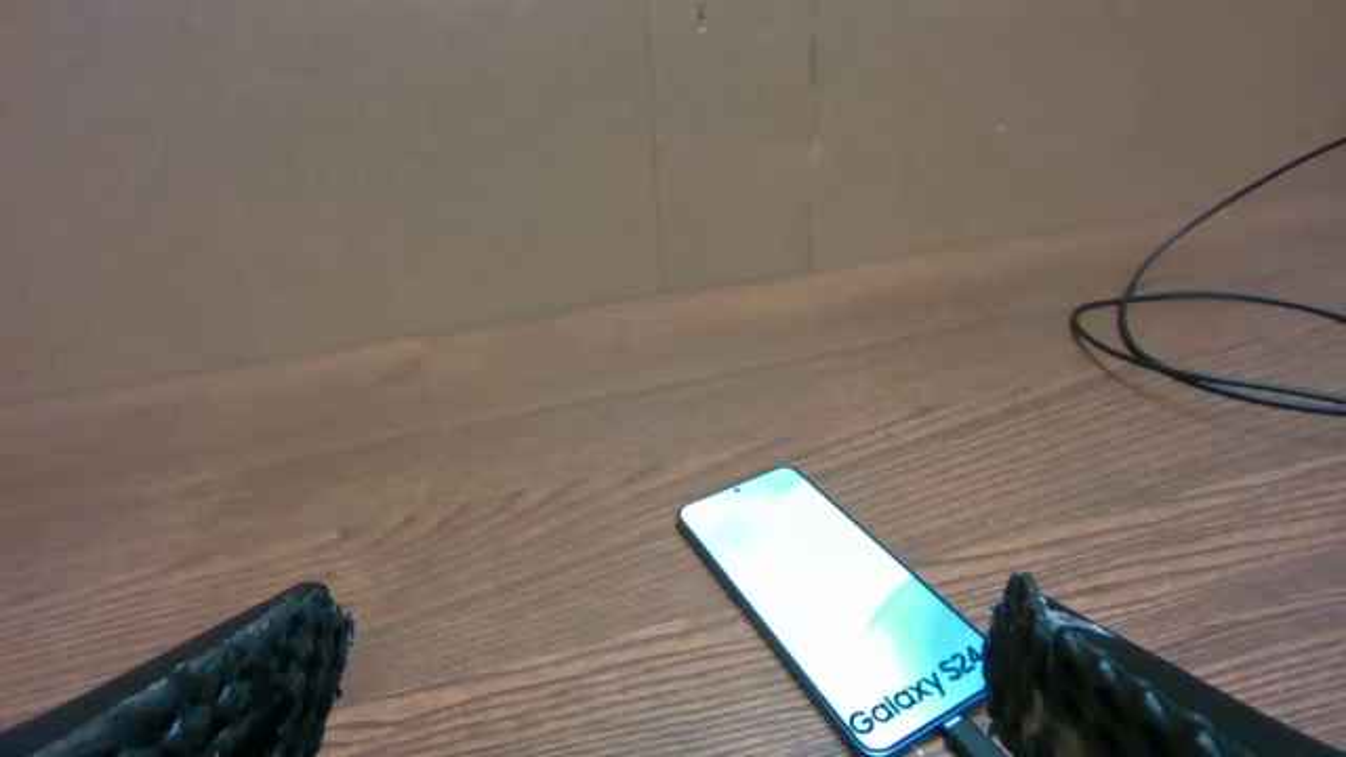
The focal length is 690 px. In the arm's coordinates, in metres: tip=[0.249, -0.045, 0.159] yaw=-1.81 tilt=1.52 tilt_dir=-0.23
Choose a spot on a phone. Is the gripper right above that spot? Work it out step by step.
Phone: at (875, 642)
Spot straight below the gripper: below the picture
Gap right in the picture ≈ 0.077 m
Gap up in the picture ≈ 0.132 m
Picture right, in the arm's axes = (cos(yaw), sin(yaw)) = (cos(-1.81), sin(-1.81)) = (-0.237, -0.972)
Picture up, in the arm's axes = (-sin(yaw), cos(yaw)) = (0.972, -0.237)
Move = gap right × picture right + gap up × picture up = 0.077 × (-0.237, -0.972) + 0.132 × (0.972, -0.237) = (0.110, -0.106) m
Target = tip + move = (0.249, -0.045) + (0.110, -0.106) = (0.359, -0.151) m
Length of the move = √(0.110² + (-0.106)²) = 0.153 m
Lined up (within 0.02 m)? 0.153 ≥ 0.02, so no
